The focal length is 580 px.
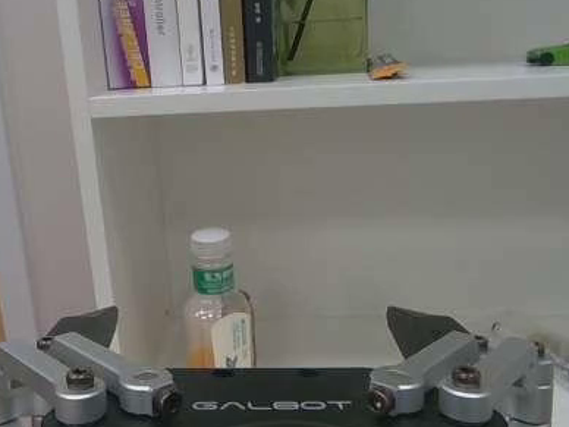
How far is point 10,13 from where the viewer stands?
0.695m

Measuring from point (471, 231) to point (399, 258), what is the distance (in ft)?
0.320

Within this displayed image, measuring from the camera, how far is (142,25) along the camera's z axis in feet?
1.722

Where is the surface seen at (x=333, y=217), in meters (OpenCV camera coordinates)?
(0.063, 0.005, 0.773)

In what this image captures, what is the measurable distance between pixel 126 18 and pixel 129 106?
96mm

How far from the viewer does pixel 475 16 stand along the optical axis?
0.694 meters

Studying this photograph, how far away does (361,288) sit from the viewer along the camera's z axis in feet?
2.640

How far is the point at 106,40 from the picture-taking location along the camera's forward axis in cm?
53.0

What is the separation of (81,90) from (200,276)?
0.682 feet

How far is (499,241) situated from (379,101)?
37.5 centimetres

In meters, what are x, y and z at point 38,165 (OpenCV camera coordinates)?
(-0.335, -0.066, 0.759)

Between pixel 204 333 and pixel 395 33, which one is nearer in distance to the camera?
pixel 204 333

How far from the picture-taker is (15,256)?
79.2 centimetres

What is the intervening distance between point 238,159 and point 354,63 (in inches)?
8.81

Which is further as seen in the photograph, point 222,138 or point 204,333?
point 222,138

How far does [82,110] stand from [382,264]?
1.505 ft

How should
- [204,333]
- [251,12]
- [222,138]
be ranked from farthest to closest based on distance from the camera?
[222,138]
[204,333]
[251,12]

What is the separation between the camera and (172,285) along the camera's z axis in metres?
0.807

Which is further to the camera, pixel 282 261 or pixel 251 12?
pixel 282 261

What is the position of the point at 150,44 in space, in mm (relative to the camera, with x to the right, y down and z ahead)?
(-127, -159, 530)

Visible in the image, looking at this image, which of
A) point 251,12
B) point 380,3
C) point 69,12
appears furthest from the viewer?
point 380,3

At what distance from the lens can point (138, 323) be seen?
0.638 meters

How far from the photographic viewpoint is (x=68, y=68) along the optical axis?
1.571 feet
